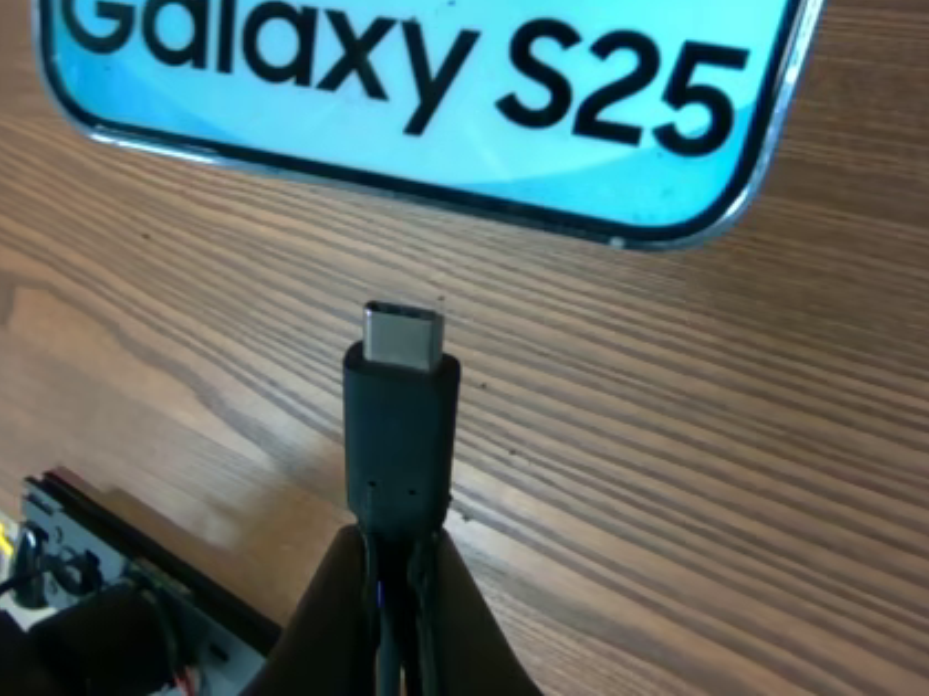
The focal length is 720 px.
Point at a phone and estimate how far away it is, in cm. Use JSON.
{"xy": [514, 62], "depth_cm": 6.0}
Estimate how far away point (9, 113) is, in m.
0.50
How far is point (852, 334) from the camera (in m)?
0.24
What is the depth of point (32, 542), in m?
0.47
